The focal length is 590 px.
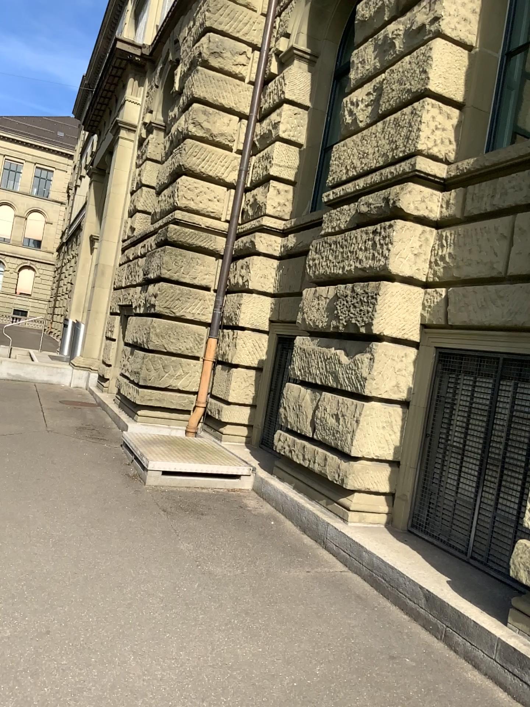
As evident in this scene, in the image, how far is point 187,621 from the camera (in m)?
3.18

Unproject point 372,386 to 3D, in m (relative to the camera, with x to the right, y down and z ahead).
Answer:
(0.91, 0.34, 4.92)

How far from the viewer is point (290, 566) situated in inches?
162

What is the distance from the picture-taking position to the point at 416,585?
373cm

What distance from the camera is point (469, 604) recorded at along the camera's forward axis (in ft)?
11.7

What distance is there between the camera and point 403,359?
4.91 metres

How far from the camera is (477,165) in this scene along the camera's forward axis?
450 cm

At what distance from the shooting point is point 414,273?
194 inches

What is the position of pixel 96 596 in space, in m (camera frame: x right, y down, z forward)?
(-0.94, 1.40, 3.29)

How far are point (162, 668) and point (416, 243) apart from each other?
369 centimetres

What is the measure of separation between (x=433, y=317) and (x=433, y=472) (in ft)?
4.21

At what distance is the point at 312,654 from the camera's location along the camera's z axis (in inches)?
121

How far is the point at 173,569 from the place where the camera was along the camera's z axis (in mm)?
3770

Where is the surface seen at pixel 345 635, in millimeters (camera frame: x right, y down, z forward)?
(462, 1649, 3350)

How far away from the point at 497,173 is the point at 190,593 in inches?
143

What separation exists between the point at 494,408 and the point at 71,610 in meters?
3.10

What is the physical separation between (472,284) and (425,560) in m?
2.06
